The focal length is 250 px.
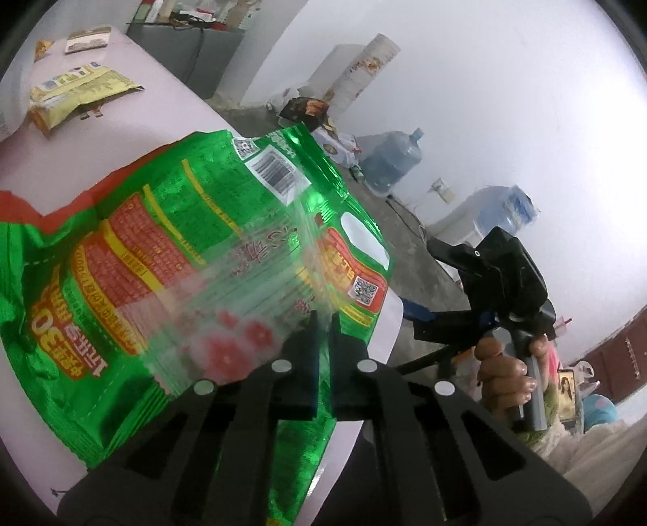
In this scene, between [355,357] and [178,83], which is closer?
[355,357]

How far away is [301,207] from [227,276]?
0.06 metres

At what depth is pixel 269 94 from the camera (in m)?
1.27

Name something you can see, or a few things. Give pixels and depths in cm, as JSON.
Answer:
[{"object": "desk", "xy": [170, 117], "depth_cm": 14.4}]

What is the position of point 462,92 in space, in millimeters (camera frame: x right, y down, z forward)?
(830, -996, 1074)

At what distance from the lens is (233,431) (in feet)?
0.16

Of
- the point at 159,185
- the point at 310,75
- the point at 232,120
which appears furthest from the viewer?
the point at 310,75

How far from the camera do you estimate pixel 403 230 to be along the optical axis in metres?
1.46

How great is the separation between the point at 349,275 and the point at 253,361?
0.07m

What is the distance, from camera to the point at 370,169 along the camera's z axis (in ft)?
4.73

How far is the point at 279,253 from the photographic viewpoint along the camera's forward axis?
13.3 centimetres

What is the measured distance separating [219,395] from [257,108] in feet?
5.13

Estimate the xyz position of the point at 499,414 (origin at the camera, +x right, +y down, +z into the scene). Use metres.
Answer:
(0.157, 0.140, 0.147)

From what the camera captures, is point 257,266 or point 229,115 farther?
point 229,115

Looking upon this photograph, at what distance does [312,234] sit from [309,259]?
1.7 cm

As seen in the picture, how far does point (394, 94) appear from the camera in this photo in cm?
123.8

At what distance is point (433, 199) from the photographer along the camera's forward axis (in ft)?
5.11

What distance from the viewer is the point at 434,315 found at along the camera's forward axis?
229 millimetres
